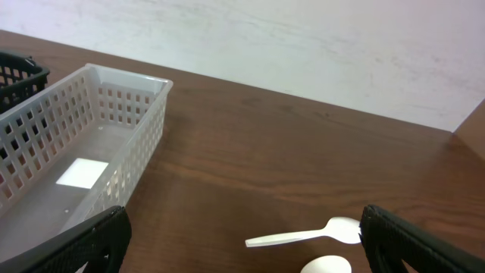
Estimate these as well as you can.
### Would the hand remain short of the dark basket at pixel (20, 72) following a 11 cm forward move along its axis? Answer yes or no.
yes

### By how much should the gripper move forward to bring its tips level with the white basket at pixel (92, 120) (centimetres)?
27.7

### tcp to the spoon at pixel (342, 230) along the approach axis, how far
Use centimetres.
16.0

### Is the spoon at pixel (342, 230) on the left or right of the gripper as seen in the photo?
right

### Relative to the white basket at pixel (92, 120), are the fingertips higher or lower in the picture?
lower

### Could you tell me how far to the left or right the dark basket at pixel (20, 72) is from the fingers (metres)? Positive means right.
-0.290

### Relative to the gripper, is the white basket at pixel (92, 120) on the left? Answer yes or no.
yes

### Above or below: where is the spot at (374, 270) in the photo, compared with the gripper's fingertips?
below

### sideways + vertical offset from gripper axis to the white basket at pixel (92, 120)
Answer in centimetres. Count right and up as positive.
(-22.9, -6.3)

